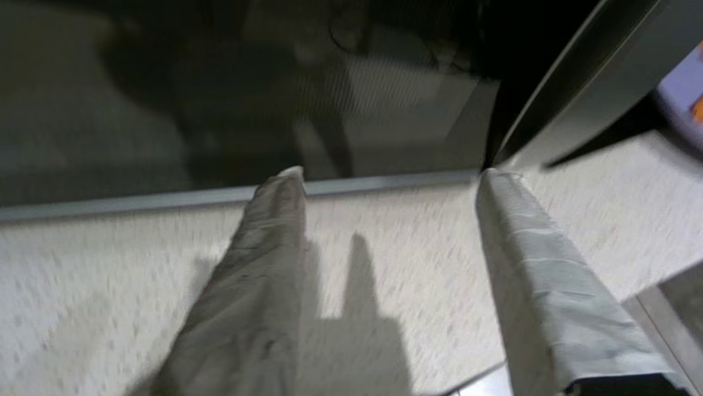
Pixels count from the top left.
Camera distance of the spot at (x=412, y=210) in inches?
13.3
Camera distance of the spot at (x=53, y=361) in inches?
10.5
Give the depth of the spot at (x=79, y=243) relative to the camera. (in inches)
11.6
